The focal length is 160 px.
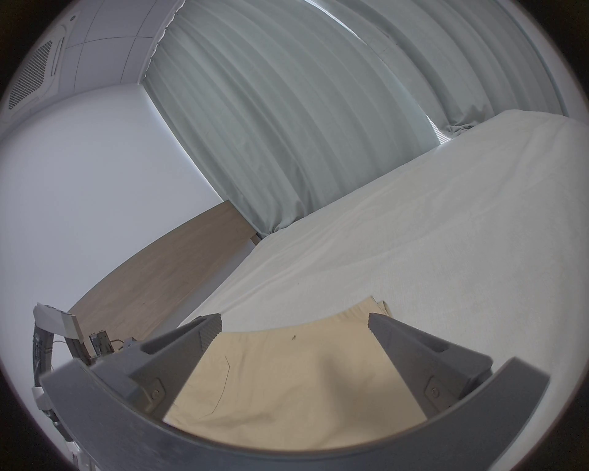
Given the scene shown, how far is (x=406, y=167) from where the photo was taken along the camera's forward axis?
621mm

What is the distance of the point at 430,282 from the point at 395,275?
58mm

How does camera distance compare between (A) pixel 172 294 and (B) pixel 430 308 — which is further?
(A) pixel 172 294

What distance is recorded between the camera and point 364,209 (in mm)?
530

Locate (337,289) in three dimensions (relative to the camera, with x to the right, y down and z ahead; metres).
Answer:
(0.081, 0.099, 0.281)

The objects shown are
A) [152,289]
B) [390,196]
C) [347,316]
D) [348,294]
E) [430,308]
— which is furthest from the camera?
[152,289]

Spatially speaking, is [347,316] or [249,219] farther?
[249,219]

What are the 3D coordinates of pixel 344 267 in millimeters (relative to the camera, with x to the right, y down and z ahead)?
(107, 67, 326)

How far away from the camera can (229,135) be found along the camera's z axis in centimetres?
101.3

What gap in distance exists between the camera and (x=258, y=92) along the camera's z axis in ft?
2.50

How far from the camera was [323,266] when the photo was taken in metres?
0.39

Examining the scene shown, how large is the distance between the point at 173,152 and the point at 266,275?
4.770 ft

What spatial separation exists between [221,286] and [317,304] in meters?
0.75

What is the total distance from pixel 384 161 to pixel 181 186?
147.0 centimetres

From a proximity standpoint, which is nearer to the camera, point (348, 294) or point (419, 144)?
point (348, 294)

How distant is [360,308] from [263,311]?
0.25 meters

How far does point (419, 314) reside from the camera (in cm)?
14.3

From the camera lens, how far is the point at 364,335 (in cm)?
17.1

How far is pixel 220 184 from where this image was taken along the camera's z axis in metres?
1.24

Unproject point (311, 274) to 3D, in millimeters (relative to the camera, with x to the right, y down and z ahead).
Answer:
(43, 96, 392)

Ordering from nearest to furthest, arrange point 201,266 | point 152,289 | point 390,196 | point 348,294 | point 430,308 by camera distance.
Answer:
point 430,308 → point 348,294 → point 390,196 → point 152,289 → point 201,266

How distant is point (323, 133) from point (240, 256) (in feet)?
3.38

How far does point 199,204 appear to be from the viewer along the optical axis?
1.18m
